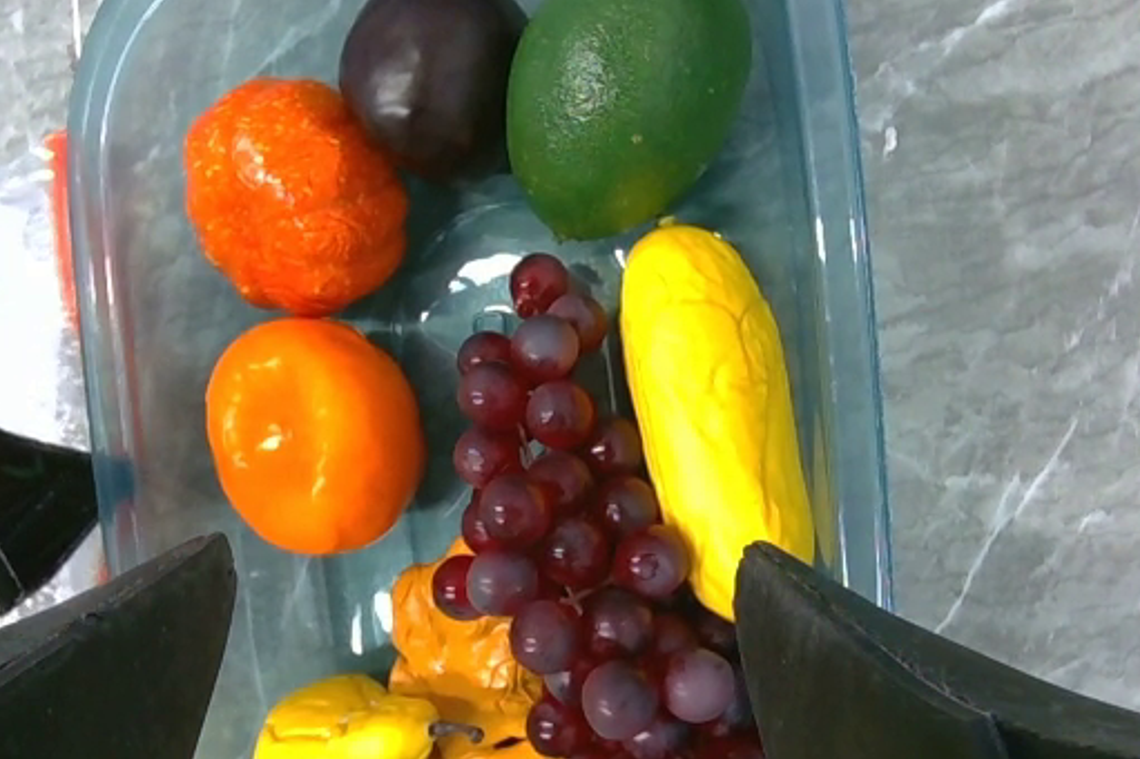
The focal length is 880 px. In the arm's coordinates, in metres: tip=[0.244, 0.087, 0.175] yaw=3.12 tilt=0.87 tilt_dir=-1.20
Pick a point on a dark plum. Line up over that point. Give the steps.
Dark plum: at (429, 65)
Going straight down, the gripper lands at: (660, 483)
Gap right in the image ≈ -0.069 m
Gap up in the image ≈ 0.123 m
Image right, in the arm's axes = (cos(yaw), sin(yaw)) = (cos(3.12), sin(3.12)) = (-1.000, 0.022)
Image up, in the arm's axes = (-sin(yaw), cos(yaw)) = (-0.022, -1.000)
Move = gap right × image right + gap up × image up = -0.069 × (-1.000, 0.022) + 0.123 × (-0.022, -1.000) = (0.066, -0.125) m
New position = tip + move = (0.244, 0.087) + (0.066, -0.125) = (0.310, -0.038) m
Distance to move = √(0.066² + (-0.125)²) = 0.141 m
Lined up already (within 0.02 m)? 0.141 ≥ 0.02, so no
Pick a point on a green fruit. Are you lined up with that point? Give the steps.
Green fruit: at (630, 77)
Going straight down, the gripper lands at: (660, 483)
Gap right in the image ≈ -0.006 m
Gap up in the image ≈ 0.110 m
Image right, in the arm's axes = (cos(yaw), sin(yaw)) = (cos(3.12), sin(3.12)) = (-1.000, 0.022)
Image up, in the arm's axes = (-sin(yaw), cos(yaw)) = (-0.022, -1.000)
Move = gap right × image right + gap up × image up = -0.006 × (-1.000, 0.022) + 0.110 × (-0.022, -1.000) = (0.004, -0.110) m
New position = tip + move = (0.244, 0.087) + (0.004, -0.110) = (0.248, -0.023) m
Distance to move = √(0.004² + (-0.110)²) = 0.110 m
Lined up (within 0.02 m)? 0.110 ≥ 0.02, so no
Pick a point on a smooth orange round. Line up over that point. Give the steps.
Smooth orange round: at (313, 434)
Going straight down, the gripper lands at: (660, 483)
Gap right in the image ≈ -0.112 m
Gap up in the image ≈ 0.012 m
Image right, in the arm's axes = (cos(yaw), sin(yaw)) = (cos(3.12), sin(3.12)) = (-1.000, 0.022)
Image up, in the arm's axes = (-sin(yaw), cos(yaw)) = (-0.022, -1.000)
Move = gap right × image right + gap up × image up = -0.112 × (-1.000, 0.022) + 0.012 × (-0.022, -1.000) = (0.112, -0.014) m
New position = tip + move = (0.244, 0.087) + (0.112, -0.014) = (0.356, 0.073) m
Distance to move = √(0.112² + (-0.014)²) = 0.113 m
Lined up already (within 0.02 m)? 0.113 ≥ 0.02, so no
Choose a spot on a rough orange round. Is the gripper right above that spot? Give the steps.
Rough orange round: at (291, 193)
Going straight down, the gripper lands at: (660, 483)
Gap right in the image ≈ -0.117 m
Gap up in the image ≈ 0.088 m
Image right, in the arm's axes = (cos(yaw), sin(yaw)) = (cos(3.12), sin(3.12)) = (-1.000, 0.022)
Image up, in the arm's axes = (-sin(yaw), cos(yaw)) = (-0.022, -1.000)
Move = gap right × image right + gap up × image up = -0.117 × (-1.000, 0.022) + 0.088 × (-0.022, -1.000) = (0.115, -0.091) m
New position = tip + move = (0.244, 0.087) + (0.115, -0.091) = (0.359, -0.004) m
Distance to move = √(0.115² + (-0.091)²) = 0.147 m
Lined up (within 0.02 m)? 0.147 ≥ 0.02, so no
